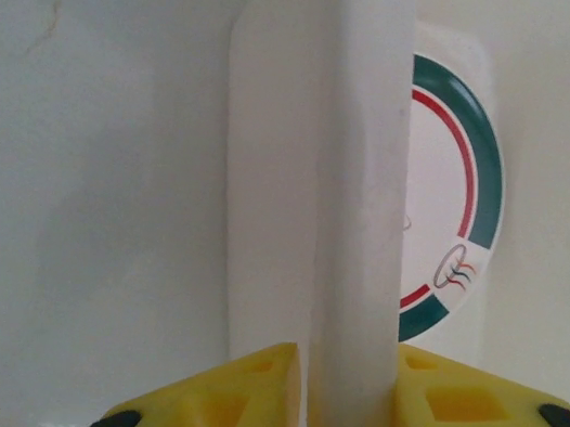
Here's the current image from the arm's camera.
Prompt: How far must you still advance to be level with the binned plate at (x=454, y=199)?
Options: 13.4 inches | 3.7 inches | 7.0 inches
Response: 7.0 inches

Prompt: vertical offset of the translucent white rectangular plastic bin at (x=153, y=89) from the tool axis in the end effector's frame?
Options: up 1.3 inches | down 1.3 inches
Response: up 1.3 inches

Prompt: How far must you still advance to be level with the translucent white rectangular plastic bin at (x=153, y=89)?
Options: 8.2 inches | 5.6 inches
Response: 5.6 inches

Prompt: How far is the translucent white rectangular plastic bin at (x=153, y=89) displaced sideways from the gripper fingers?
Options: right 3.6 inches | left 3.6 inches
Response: left 3.6 inches

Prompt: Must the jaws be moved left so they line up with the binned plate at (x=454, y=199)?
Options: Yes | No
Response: No

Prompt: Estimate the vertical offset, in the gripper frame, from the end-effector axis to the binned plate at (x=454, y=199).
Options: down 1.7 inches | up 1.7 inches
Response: down 1.7 inches

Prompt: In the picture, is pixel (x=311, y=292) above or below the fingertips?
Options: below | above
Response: above

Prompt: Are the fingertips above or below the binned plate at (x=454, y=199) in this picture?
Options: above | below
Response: below

